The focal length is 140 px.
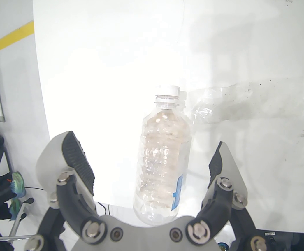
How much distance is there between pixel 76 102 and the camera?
252 mm

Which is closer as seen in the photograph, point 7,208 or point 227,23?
point 227,23

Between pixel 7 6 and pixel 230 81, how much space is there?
1867 millimetres

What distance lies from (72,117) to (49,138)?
111.9 centimetres

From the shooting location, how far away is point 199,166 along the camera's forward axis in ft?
0.678

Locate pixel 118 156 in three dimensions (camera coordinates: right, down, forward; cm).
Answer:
(-6.0, 5.4, 24.1)

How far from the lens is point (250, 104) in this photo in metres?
0.180

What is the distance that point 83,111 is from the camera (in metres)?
0.250

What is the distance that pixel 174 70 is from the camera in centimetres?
20.0

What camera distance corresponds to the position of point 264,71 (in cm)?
17.1

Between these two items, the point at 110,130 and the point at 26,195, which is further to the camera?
the point at 26,195

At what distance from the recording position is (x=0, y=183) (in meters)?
1.137

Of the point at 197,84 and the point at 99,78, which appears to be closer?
the point at 197,84

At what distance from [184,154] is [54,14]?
1.076ft

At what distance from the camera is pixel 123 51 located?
0.216 meters

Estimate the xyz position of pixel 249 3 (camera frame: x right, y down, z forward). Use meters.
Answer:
(0.116, -0.146, 0.165)

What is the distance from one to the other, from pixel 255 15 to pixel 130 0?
166 mm

